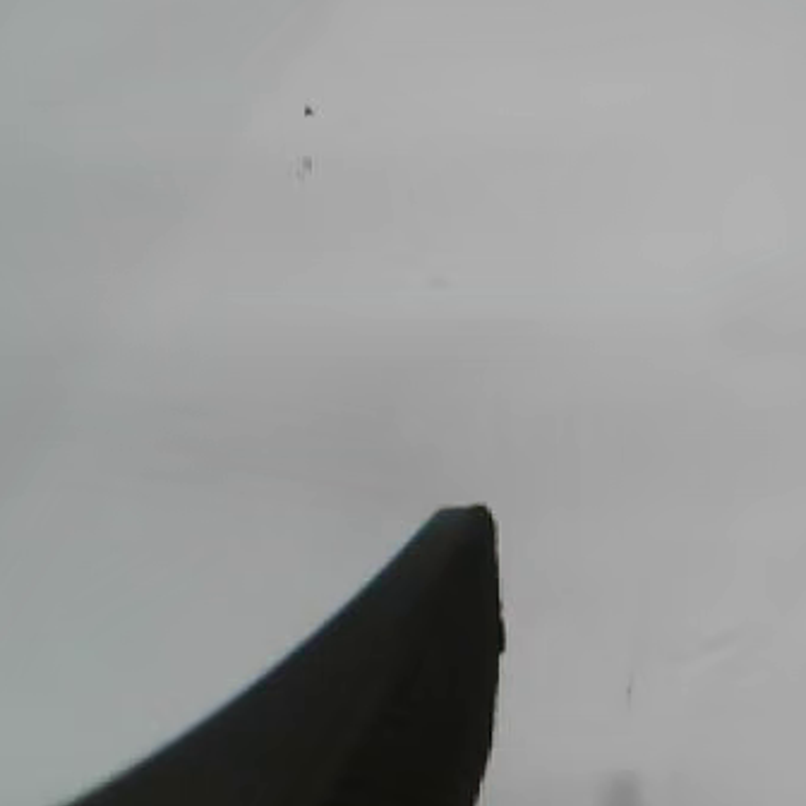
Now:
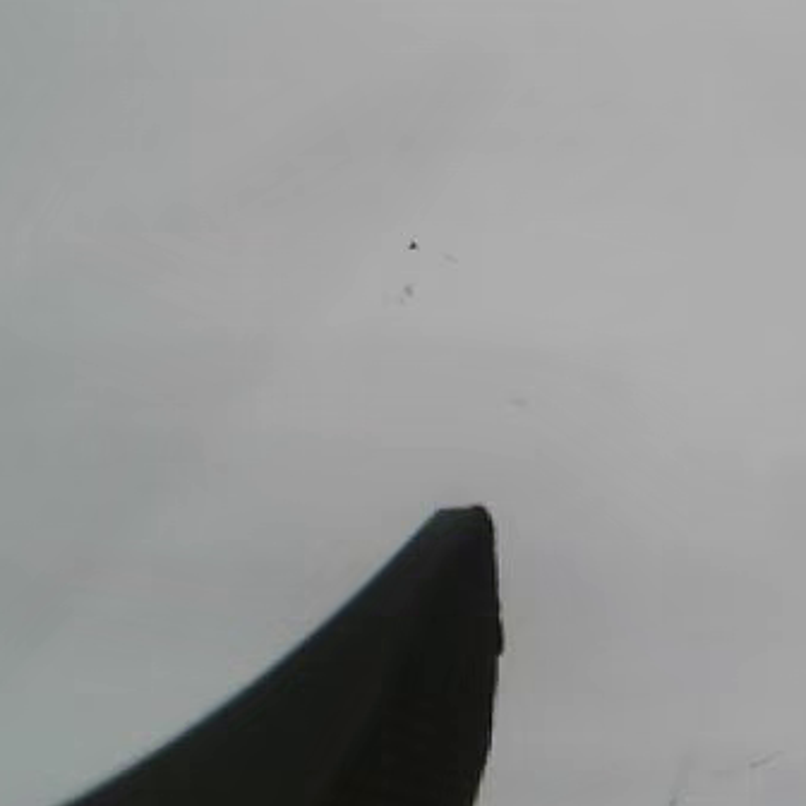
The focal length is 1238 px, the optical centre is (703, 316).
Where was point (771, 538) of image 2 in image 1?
[714, 411]
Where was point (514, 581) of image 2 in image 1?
[445, 476]
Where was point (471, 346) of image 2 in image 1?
[380, 222]
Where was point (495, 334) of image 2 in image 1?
[405, 207]
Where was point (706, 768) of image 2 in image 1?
[658, 656]
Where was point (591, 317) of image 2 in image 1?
[509, 181]
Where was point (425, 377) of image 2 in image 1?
[332, 260]
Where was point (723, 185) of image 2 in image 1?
[645, 22]
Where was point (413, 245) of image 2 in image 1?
[309, 111]
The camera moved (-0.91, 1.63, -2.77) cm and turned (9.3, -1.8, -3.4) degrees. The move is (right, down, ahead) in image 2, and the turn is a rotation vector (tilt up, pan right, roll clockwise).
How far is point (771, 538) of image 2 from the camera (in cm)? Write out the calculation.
In image 1: (714, 411)
Lens distortion: small
Corrected for the turn = (714, 411) rotated by (-9.3, 1.8, 3.4) degrees = (742, 619)
Disparity in y = 619 - 538 = 81 px
Pixels from centre = 619 - 316 = 303 px
Depth = (focal length × move down - pixels from centre × move ahead) / disparity = (1238 × 1.63 - 303 × (-2.77)) / 81 = (2017.94 - (-839.31)) / 81 = 2857.25 / 81 = 35.3 cm
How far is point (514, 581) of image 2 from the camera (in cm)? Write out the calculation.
In image 1: (445, 476)
Lens distortion: small
Corrected for the turn = (445, 476) rotated by (-9.3, 1.8, 3.4) degrees = (462, 670)
Disparity in y = 670 - 581 = 89 px
Pixels from centre = 670 - 316 = 354 px
Depth = (focal length × move down - pixels from centre × move ahead) / disparity = (1238 × 1.63 - 354 × (-2.77)) / 89 = (2017.94 - (-980.58)) / 89 = 2998.52 / 89 = 33.7 cm
